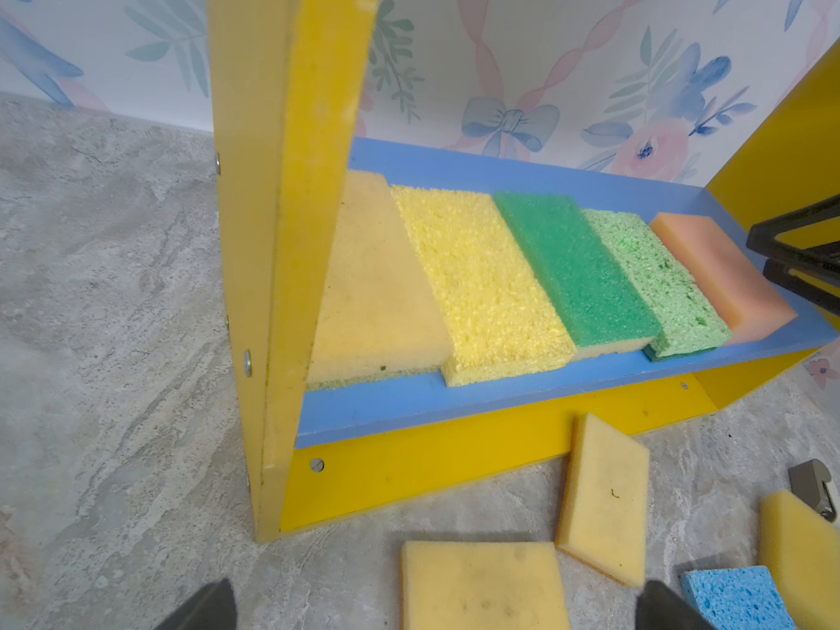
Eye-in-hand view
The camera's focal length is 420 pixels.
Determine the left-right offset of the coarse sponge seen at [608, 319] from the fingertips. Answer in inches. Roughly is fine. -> right: 4 inches
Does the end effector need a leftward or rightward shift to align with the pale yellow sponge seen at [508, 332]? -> right
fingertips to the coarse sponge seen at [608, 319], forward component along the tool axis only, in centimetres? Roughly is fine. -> 16 centimetres
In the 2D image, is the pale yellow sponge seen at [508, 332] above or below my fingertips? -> above
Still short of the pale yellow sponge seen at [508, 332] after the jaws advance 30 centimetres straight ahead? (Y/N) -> N
